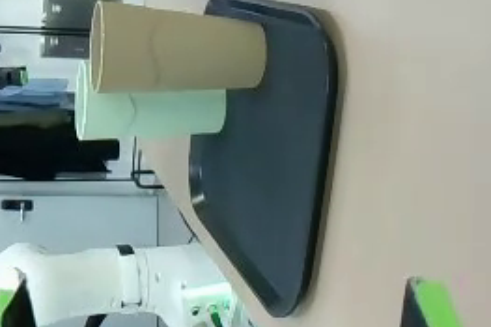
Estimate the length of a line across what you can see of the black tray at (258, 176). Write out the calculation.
Actual size ≈ 26.1 cm
Edges: (246, 279), (278, 2)
Size in the image = √((278 − 246)² + (279 − 2)²) = 279 px
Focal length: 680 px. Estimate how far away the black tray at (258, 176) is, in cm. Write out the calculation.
Distance = focal length × actual size ÷ size in the image = 680 × 26.1 ÷ 279 = 63.6 cm
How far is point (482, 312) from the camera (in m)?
0.331
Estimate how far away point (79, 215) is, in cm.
459.7
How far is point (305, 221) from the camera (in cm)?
52.4
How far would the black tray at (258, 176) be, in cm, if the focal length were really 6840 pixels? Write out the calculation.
Distance = focal length × actual size ÷ size in the image = 6840 × 26.1 ÷ 279 = 639.9 cm
